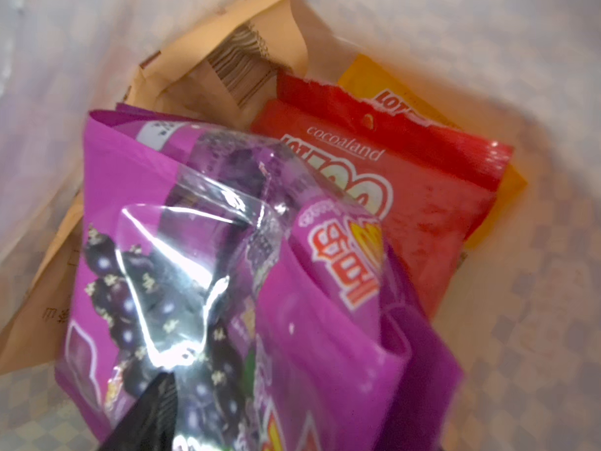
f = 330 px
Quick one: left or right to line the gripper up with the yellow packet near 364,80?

right

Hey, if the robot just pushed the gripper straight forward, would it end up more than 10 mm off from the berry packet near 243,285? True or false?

true

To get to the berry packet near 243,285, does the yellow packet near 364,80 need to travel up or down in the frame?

down

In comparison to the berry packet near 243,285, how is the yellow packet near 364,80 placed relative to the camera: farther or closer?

farther

